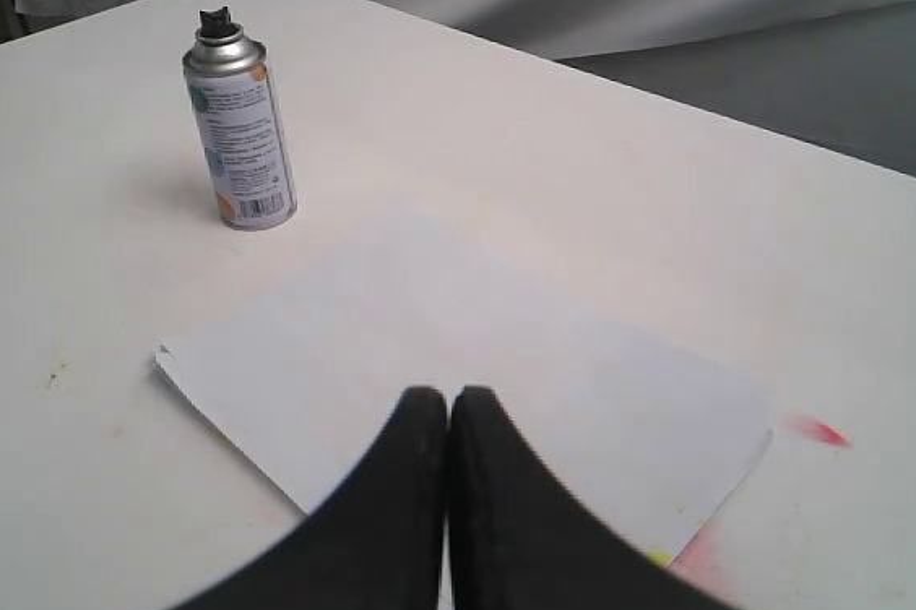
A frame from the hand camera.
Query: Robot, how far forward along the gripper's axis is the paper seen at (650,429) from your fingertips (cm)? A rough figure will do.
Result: 28 cm.
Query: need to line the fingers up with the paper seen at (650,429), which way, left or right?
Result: Right.
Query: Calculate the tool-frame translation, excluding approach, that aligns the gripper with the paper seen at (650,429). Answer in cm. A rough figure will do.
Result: Right: 12 cm / down: 17 cm.
